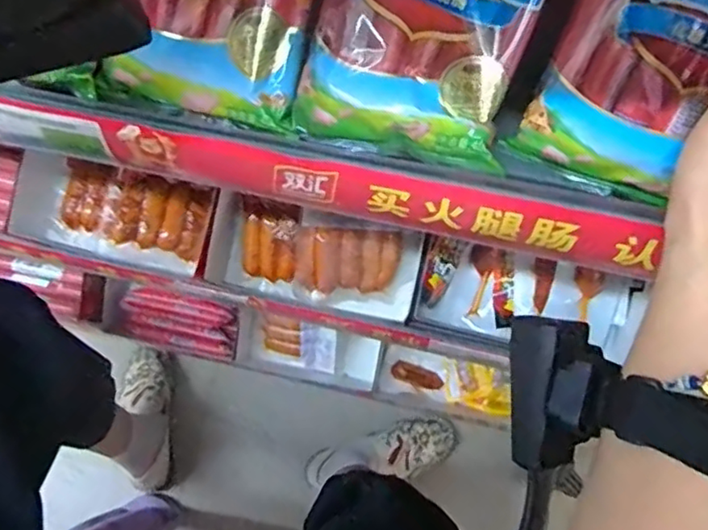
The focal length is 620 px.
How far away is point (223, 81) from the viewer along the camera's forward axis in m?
0.32

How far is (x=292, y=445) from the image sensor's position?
98.3 cm

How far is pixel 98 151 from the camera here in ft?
1.22

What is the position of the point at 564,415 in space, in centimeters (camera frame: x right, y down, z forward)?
(9.3, 6.6, 27.3)

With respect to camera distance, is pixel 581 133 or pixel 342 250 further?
pixel 342 250

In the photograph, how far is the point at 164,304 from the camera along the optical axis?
0.86 m

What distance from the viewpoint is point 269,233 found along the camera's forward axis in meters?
0.60

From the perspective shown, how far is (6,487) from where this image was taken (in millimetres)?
622

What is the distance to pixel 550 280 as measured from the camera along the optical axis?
1.883 ft

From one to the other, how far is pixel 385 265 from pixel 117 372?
0.61 m

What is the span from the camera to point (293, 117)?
33.0 cm

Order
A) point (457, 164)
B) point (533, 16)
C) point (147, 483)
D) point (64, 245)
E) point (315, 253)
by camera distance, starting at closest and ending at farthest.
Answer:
point (533, 16) < point (457, 164) < point (315, 253) < point (64, 245) < point (147, 483)

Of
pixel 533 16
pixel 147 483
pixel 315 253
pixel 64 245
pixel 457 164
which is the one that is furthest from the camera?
pixel 147 483

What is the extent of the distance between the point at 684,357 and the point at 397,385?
624mm

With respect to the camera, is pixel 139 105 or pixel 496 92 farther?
pixel 139 105

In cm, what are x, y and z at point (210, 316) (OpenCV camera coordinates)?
(-20.0, 7.2, 86.1)

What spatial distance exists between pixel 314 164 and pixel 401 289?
29.6 centimetres

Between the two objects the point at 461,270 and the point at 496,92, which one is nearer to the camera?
the point at 496,92

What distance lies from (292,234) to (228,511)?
56.1cm

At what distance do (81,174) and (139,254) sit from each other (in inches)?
4.17

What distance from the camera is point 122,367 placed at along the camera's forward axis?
101.6cm

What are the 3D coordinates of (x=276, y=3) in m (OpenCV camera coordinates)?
(-0.038, -0.127, 0.302)

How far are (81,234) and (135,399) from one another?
42.5 cm
